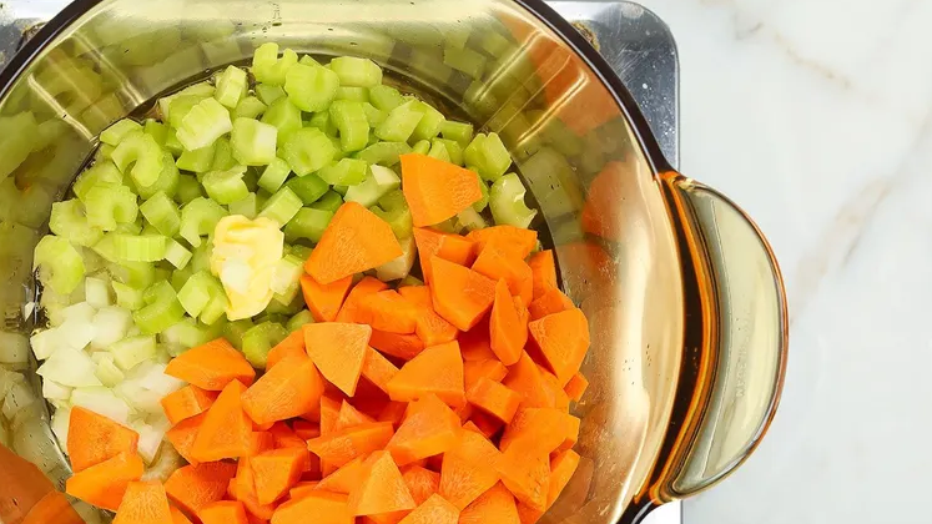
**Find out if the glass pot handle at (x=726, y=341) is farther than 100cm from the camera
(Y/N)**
N

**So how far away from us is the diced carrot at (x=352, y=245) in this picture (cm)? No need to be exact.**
43

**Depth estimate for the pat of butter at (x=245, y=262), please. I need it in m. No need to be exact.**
0.44

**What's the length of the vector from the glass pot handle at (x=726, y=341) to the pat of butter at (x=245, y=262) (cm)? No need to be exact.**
16

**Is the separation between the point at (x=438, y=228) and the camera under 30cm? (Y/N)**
N

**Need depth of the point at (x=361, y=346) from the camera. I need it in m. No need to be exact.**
0.42

